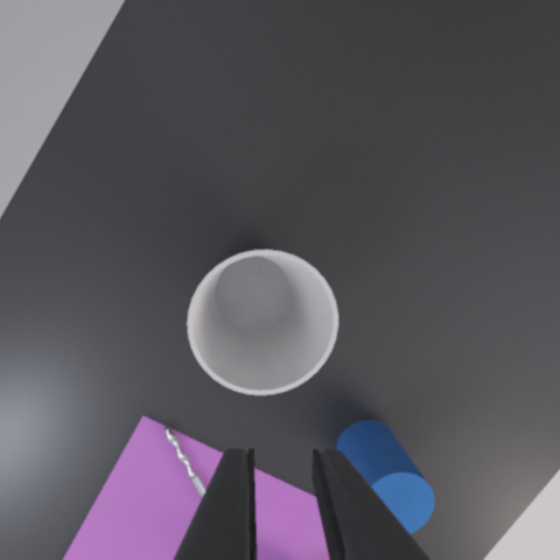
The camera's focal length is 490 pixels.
In the robot's wrist image, does the tool tip move up or down to aim at the cylinder @ column 389, row 471?
=> Down.
Is the fingertip distance to the drill bit @ column 186, row 462 shorter than 200 millimetres? True or false?
=> False.
How much distance separates the camera from the cup @ column 263, row 322, in millimeters?
=> Approximately 376 millimetres.
Could you say whether the surface at column 365, row 212 or the surface at column 188, row 503 is closer to the end effector tips?
=> The surface at column 365, row 212.
By how much, and which way, is the cylinder @ column 389, row 471 off to the side of the gripper, in millimeters?
=> Right: 89 millimetres.
How far are the fingers' ends from the surface at column 173, row 12, in millimeters?
=> Approximately 312 millimetres.
How far in front of the end effector tip, along its axis, is the cylinder @ column 389, row 471, in millimeters?
=> Approximately 188 millimetres.
